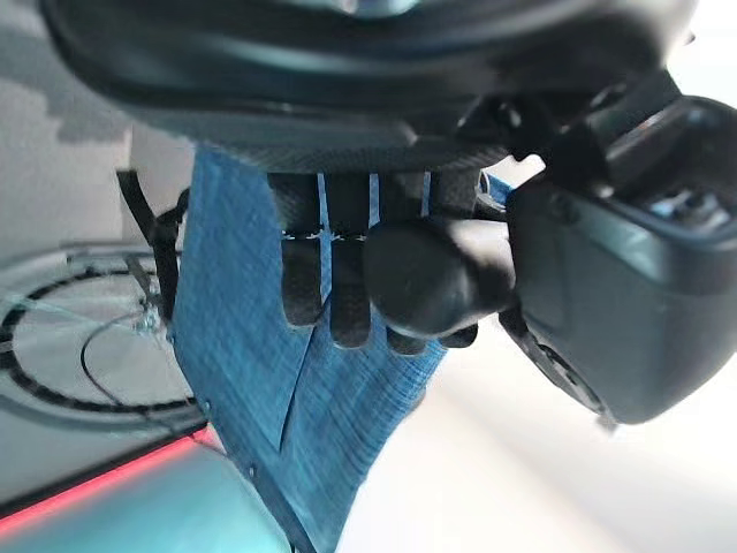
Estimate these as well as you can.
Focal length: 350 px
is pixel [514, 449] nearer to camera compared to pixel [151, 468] Nope.
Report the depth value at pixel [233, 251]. Its depth is about 37.1cm.
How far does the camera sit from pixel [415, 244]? It's 8.8cm away.
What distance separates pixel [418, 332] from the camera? Roughly 9.1cm from the viewpoint.
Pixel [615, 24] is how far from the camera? Looks like 4.1cm.
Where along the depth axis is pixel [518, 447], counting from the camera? 156.4cm from the camera.
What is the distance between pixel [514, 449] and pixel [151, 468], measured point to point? The distance is about 141.2cm.
